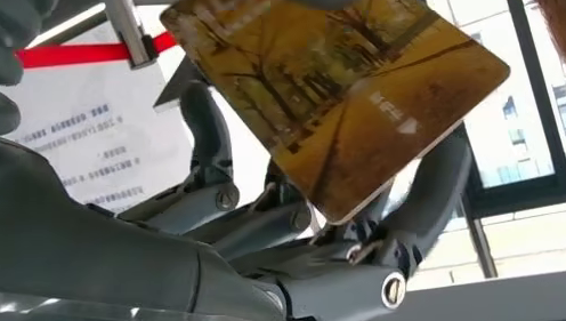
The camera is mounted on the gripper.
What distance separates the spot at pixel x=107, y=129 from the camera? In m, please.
3.540 meters.
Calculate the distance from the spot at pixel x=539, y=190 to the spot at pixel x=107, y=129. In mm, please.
3085 millimeters.
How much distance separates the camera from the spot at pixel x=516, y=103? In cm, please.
338.4 centimeters.
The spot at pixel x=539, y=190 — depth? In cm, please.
338.4 centimeters.
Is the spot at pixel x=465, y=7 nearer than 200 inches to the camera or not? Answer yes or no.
Yes.
